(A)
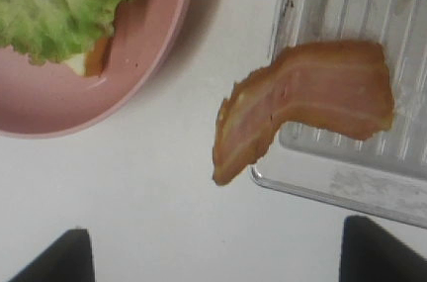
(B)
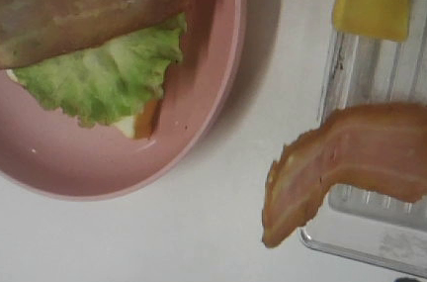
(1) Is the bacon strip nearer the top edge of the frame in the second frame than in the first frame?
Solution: no
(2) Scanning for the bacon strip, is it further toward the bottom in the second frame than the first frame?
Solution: yes
